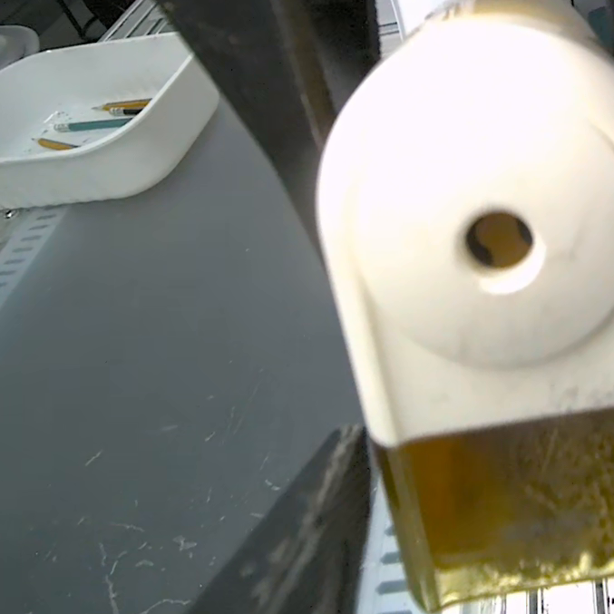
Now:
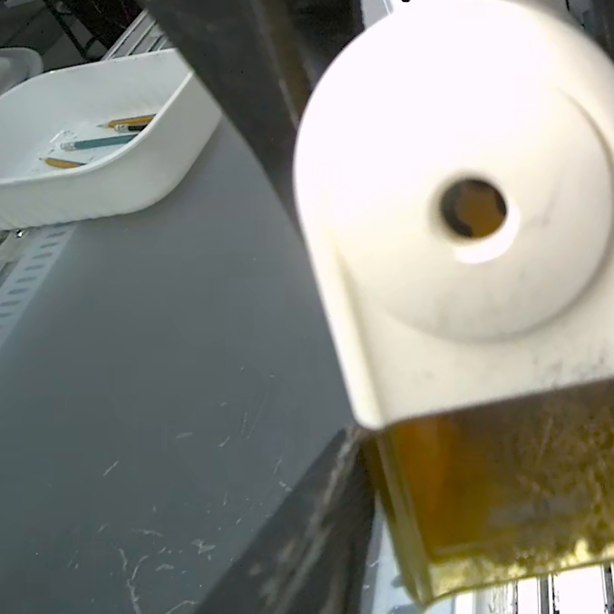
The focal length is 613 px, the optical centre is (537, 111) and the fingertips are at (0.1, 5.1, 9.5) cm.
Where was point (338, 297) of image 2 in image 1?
[357, 319]
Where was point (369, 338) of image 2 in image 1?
[387, 360]
